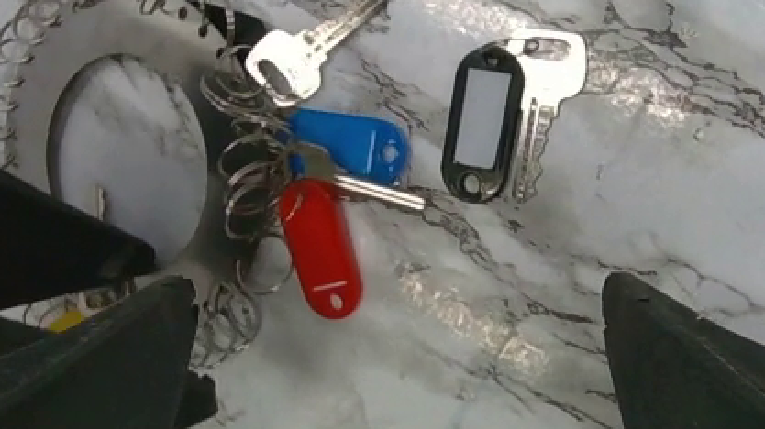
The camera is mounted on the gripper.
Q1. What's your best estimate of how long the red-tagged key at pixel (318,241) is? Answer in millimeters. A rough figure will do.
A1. 48 millimeters

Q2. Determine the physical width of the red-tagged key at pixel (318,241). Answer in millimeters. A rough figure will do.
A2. 21 millimeters

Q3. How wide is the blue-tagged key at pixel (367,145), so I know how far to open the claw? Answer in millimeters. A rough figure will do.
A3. 18 millimeters

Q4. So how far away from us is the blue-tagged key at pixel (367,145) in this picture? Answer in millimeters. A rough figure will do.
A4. 236 millimeters

